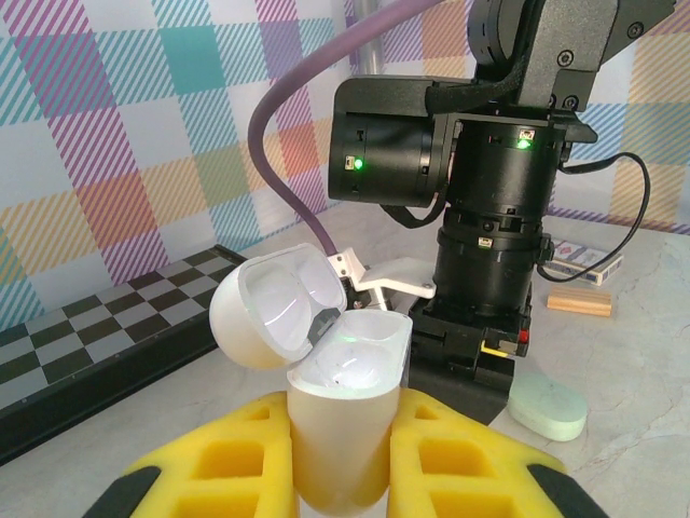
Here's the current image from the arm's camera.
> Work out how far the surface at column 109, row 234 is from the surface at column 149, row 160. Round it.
12 centimeters
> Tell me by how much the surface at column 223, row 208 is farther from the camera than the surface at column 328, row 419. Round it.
64 centimeters
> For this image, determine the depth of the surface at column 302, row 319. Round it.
9 centimeters
